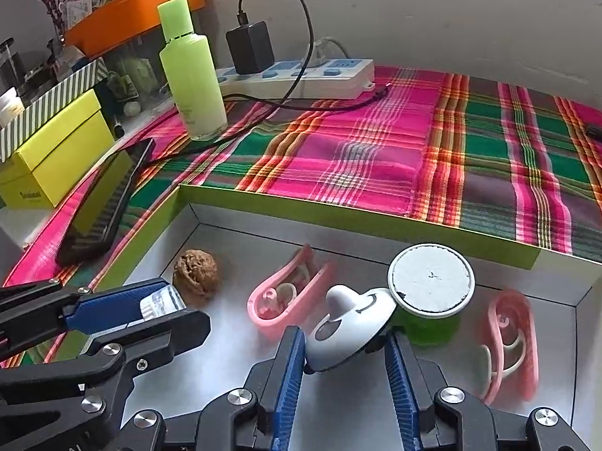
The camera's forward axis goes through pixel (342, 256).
1. in camera coordinates (x right, y down, z forward), what is the position of the green white-lidded cup? use cm.
3.3, 1.4, 11.4
2. Assuming the axes x right, y down, z forward, what is the location of the white panda-faced toy in cm relative to the camera?
0.3, 2.4, 10.5
3. quick one: x, y, z of the walnut from the camera in cm? axes x right, y down, z forward.
-7.3, 0.8, 14.8
